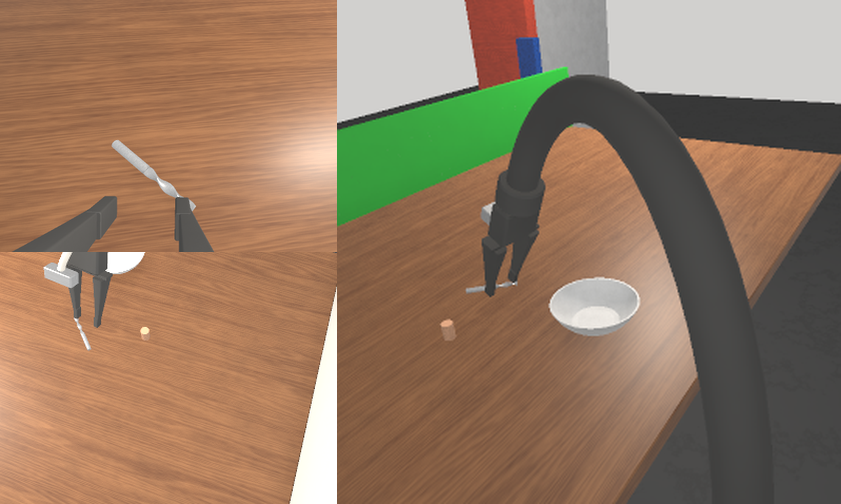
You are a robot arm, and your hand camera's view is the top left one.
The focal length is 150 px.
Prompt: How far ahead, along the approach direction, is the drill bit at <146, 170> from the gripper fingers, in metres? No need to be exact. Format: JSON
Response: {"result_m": 0.02}

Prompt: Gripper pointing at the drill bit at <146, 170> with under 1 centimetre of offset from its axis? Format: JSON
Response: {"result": false}

